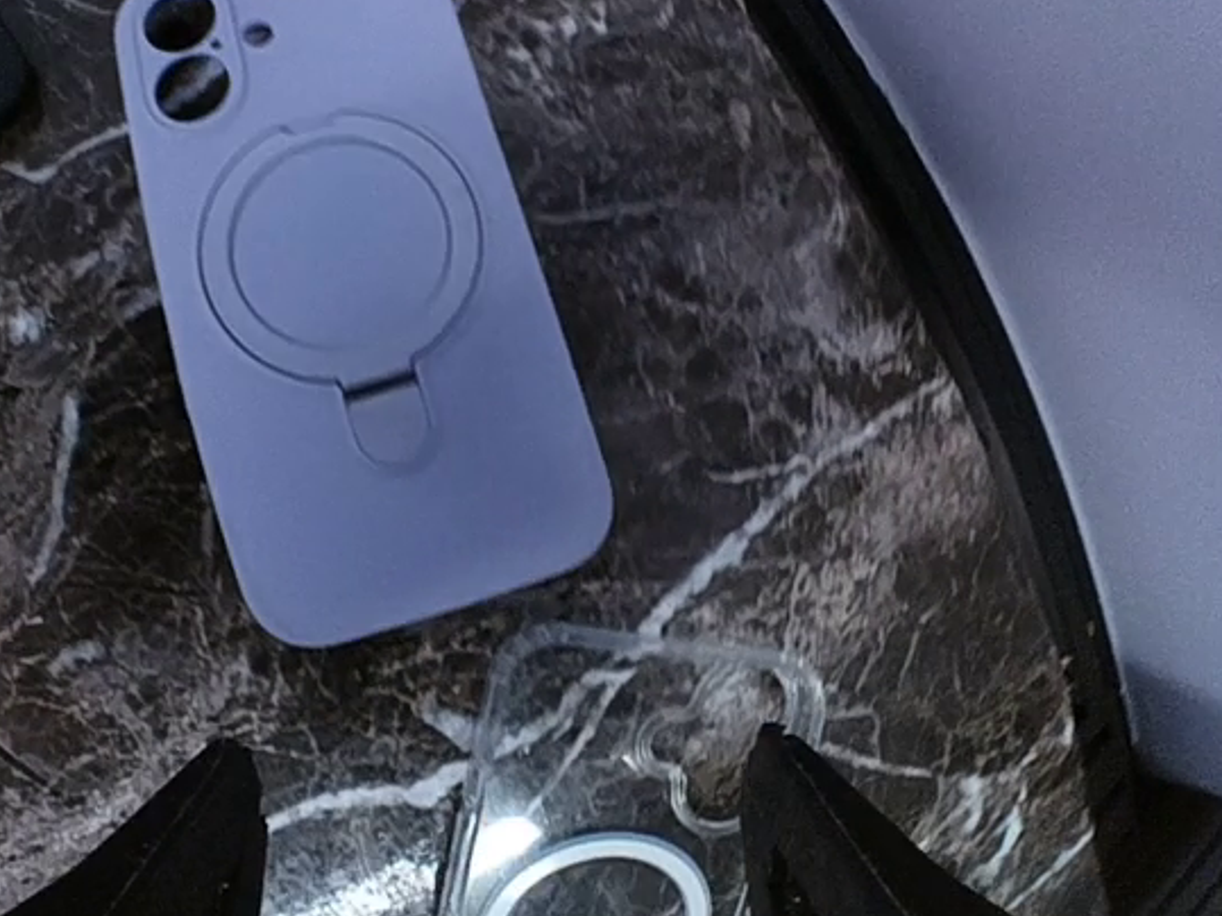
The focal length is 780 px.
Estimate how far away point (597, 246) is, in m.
0.17
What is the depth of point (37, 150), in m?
0.15
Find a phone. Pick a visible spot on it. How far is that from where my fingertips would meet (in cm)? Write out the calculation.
Where the fingertips would meet: pixel (505, 784), depth ≈ 9.4 cm
Phone: pixel (379, 386), depth ≈ 14.7 cm
Forward = object depth − fingertip depth = 14.7 − 9.4 = 5.3 cm
Right of the fingertips ≈ -2.4 cm
Down from the fingertips ≈ -5.3 cm
Straight-line distance = √(forward² + right² + down²) = √(5.3² + (-2.4)² + (-5.3)²) = 7.9 cm
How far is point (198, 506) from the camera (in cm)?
15.1
